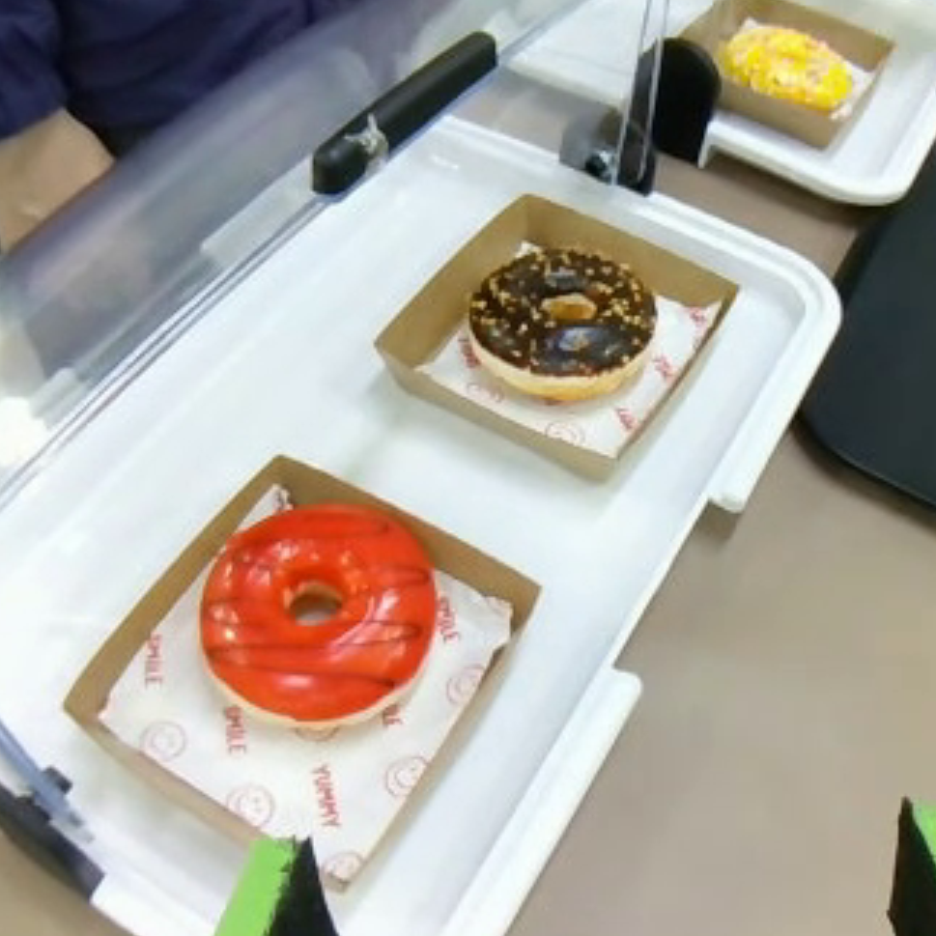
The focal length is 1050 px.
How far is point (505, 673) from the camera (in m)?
0.419
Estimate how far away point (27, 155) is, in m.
0.551
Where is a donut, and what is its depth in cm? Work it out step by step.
Pixel: (323, 589)
Opposite edges: (201, 615), (433, 615)
Apparent span = 433 − 201 = 232 px
Physical span ≈ 9.0 cm
Distance = focal length × physical span ÷ apparent span = 1050 × 9.0 ÷ 232 = 40.7 cm
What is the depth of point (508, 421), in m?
0.461
